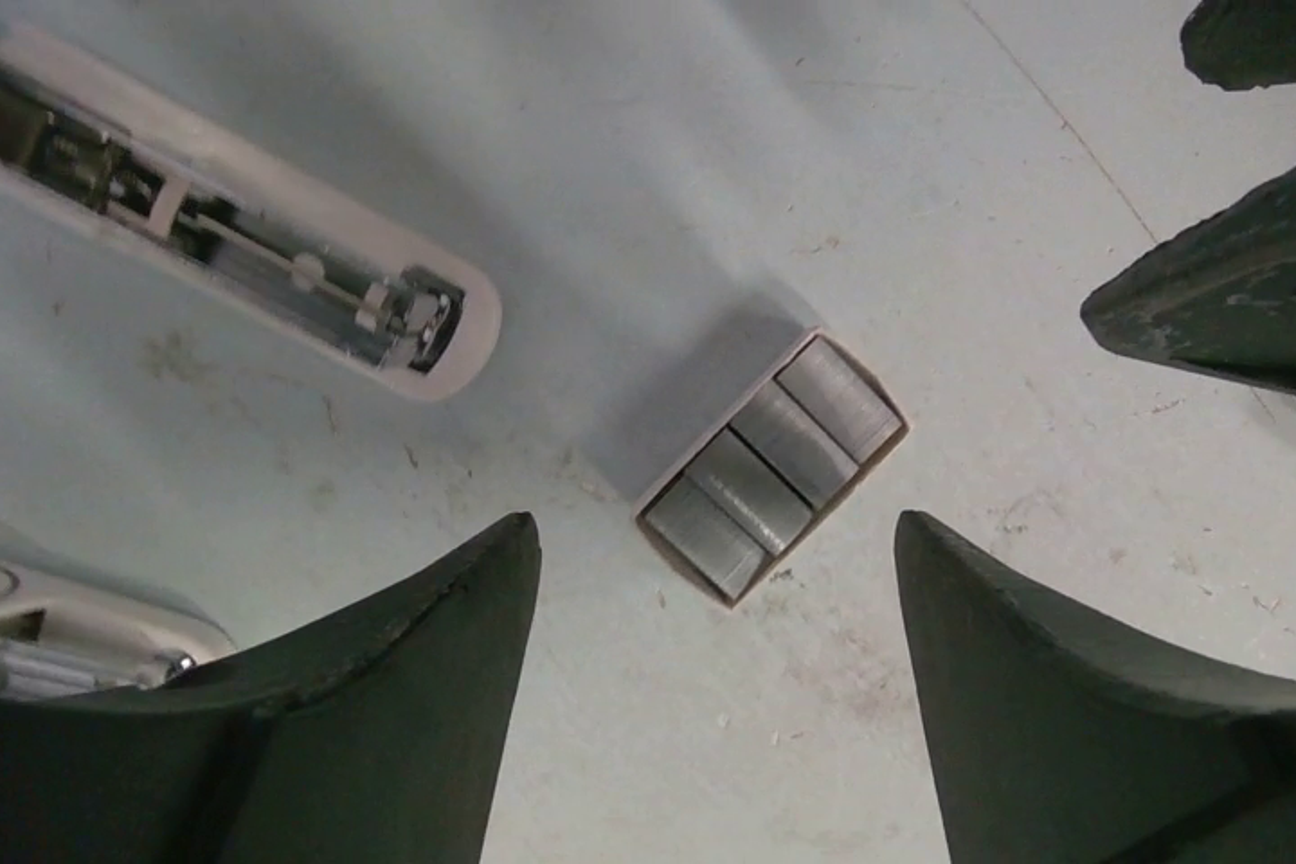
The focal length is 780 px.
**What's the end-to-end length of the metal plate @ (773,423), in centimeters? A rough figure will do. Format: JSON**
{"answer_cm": 3}

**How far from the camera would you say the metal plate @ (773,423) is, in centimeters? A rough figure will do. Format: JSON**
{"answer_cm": 16}

